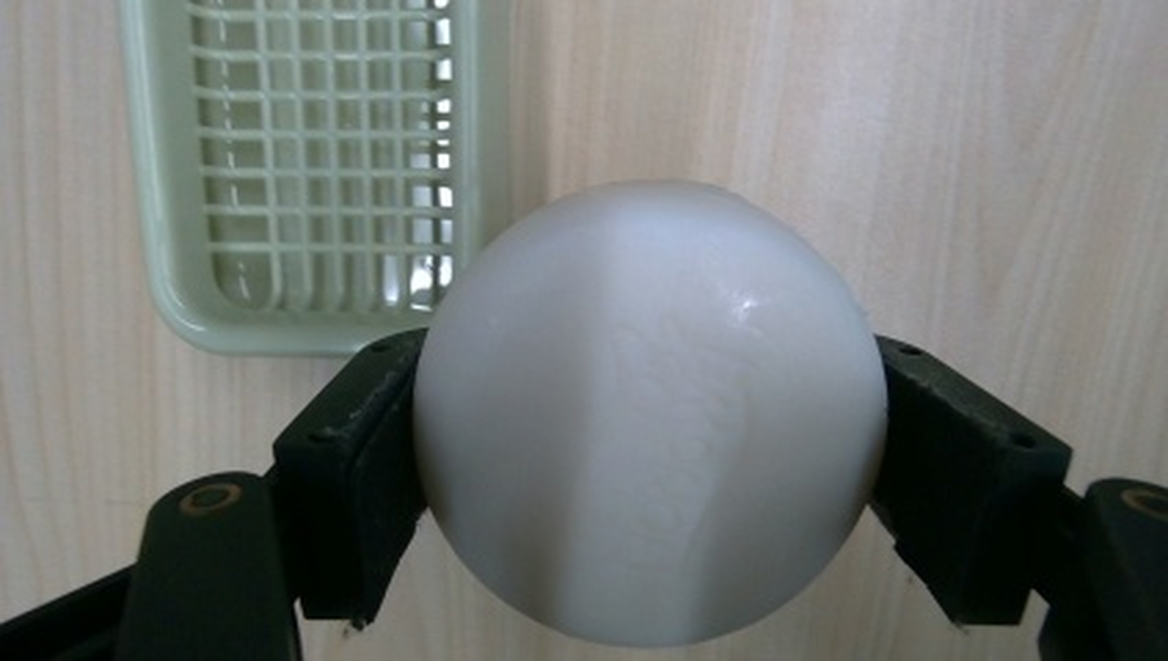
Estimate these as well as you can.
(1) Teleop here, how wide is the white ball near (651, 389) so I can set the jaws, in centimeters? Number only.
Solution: 6.2
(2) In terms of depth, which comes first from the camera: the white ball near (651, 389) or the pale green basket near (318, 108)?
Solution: white ball
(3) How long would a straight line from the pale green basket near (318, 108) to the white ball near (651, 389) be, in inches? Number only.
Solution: 5.1
